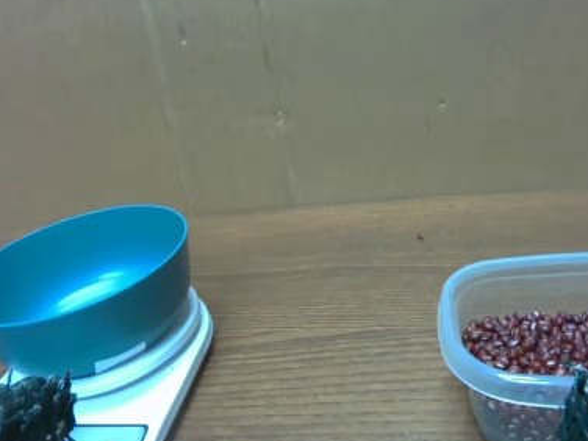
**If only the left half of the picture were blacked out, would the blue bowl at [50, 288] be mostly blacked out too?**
yes

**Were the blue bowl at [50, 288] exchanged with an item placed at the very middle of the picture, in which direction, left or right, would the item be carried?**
left

